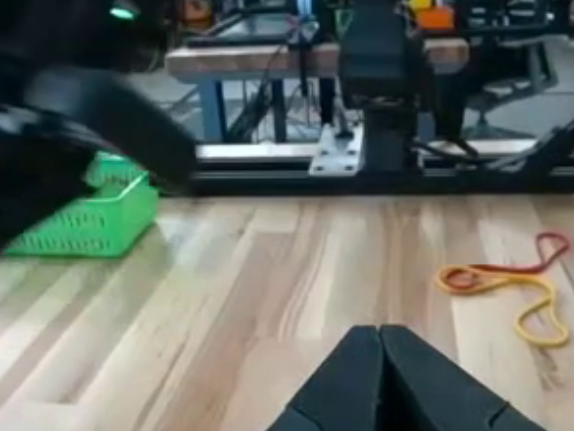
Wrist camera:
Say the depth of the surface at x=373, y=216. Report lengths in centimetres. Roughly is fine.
59

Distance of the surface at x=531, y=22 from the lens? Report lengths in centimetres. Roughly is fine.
172

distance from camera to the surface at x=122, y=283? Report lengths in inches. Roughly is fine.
20

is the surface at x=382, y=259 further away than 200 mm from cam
Yes

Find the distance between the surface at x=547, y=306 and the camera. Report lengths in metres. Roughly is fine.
0.42

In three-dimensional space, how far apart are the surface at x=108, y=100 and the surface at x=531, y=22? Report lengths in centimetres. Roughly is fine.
176

